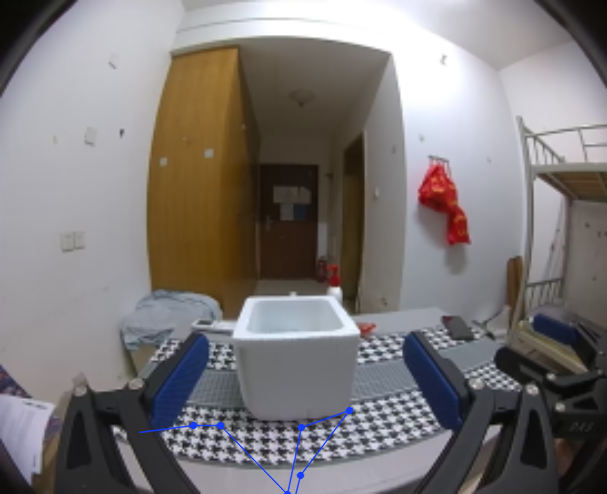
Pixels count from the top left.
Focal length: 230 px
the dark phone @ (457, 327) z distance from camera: 602 millimeters
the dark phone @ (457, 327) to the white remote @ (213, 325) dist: 748 millimeters
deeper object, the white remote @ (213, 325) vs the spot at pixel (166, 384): the white remote @ (213, 325)
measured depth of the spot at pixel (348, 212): 2997 millimeters
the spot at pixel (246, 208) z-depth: 2690 millimeters
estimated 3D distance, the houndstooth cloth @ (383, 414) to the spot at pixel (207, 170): 1619 millimeters
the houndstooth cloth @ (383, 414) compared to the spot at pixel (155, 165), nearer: the houndstooth cloth @ (383, 414)
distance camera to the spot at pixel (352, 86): 1962 millimeters
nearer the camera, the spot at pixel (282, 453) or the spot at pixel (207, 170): the spot at pixel (282, 453)
